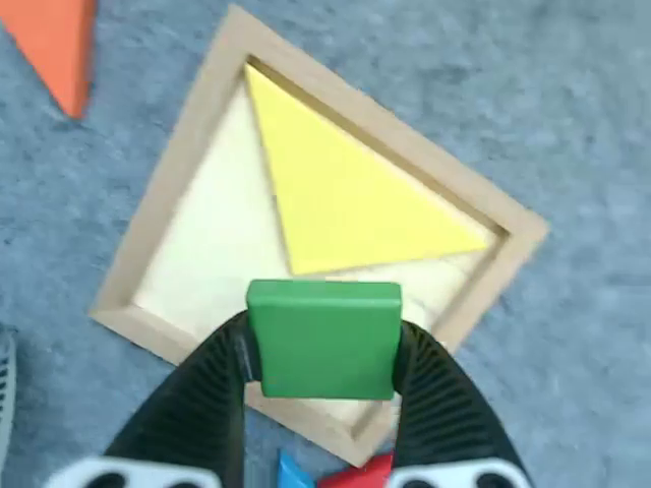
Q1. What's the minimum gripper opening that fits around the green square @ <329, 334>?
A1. 0.036 meters wide.

